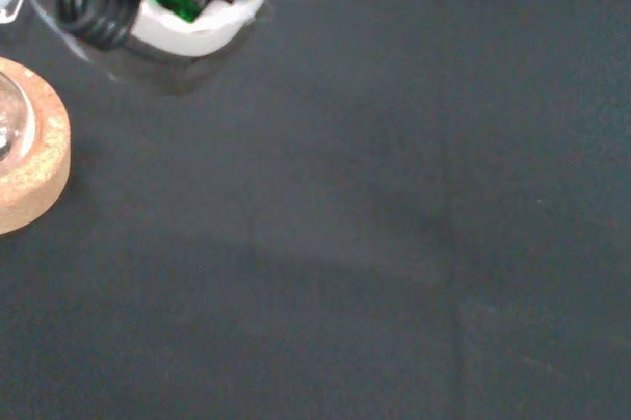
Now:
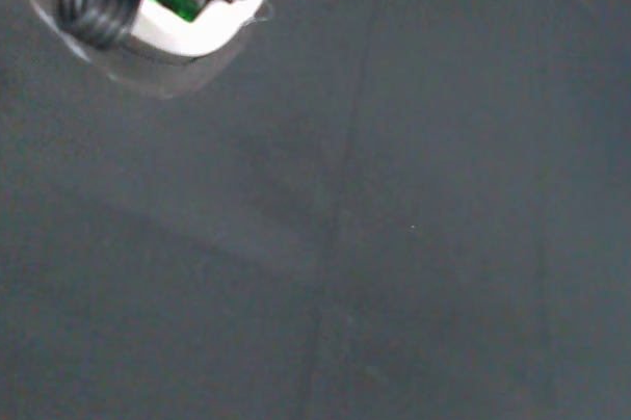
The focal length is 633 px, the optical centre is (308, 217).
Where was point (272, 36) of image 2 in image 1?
[337, 51]
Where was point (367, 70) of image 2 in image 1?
[443, 57]
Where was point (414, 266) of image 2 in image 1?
[550, 242]
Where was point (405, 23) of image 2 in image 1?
[473, 3]
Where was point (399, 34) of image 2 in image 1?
[469, 15]
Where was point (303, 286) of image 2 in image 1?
[428, 285]
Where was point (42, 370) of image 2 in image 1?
[183, 412]
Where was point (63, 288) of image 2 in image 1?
[187, 329]
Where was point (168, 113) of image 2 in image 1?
[252, 146]
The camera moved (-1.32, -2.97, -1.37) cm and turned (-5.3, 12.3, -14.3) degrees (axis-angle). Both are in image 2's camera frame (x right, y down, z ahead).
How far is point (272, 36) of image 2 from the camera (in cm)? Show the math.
In image 1: (337, 51)
Lens distortion: small
Corrected for the turn = (337, 51) rotated by (5.3, -12.3, 14.3) degrees = (250, -19)
Shift in y = -19 - 36 = -55 px
Pixels from centre = -19 - 217 = -236 px
Depth = (focal length * move down - pixels from centre * move ahead) / shift = (633 * (-2.97) - (-236) * (-1.37)) / (-55) = (-1880.01 - 323.32) / (-55) = -2203.33 / (-55) = 40.1 cm
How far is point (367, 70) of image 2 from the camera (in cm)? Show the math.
In image 1: (443, 57)
Lens distortion: small
Corrected for the turn = (443, 57) rotated by (5.3, -12.3, 14.3) degrees = (350, 21)
Shift in y = 21 - 70 = -49 px
Pixels from centre = 21 - 217 = -196 px
Depth = (focal length * move down - pixels from centre * move ahead) / shift = (633 * (-2.97) - (-196) * (-1.37)) / (-49) = (-1880.01 - 268.52) / (-49) = -2148.53 / (-49) = 43.8 cm
